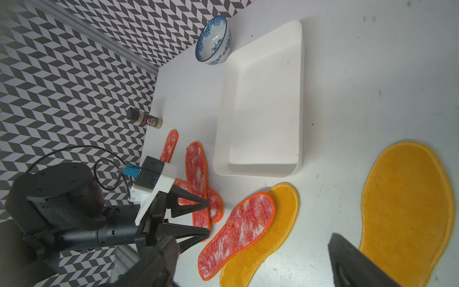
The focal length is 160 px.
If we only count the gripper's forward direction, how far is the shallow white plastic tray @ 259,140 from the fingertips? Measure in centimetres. 23.5 cm.
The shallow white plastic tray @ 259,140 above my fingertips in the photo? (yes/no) Yes.
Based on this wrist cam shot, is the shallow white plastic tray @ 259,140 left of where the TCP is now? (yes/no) No.
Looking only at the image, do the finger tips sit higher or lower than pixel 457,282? Higher.
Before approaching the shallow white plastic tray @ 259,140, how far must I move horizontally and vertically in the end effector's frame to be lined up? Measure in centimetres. Right by 3.5 cm, down by 4.0 cm.
